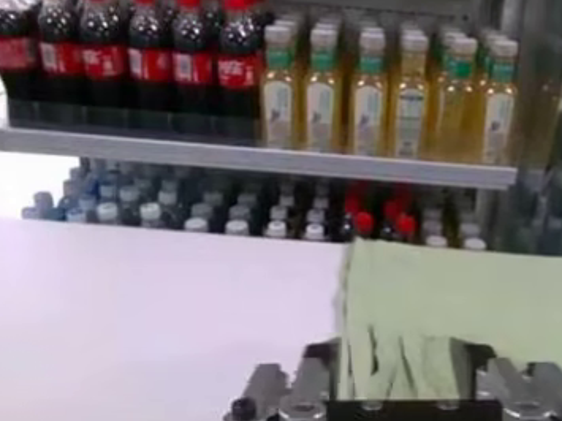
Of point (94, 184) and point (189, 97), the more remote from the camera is point (94, 184).
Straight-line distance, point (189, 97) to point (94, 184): 375 mm.
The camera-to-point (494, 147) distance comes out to 836 mm.
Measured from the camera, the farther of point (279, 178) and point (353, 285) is point (279, 178).
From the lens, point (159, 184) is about 1108 mm away.
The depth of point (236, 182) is 1159 mm.
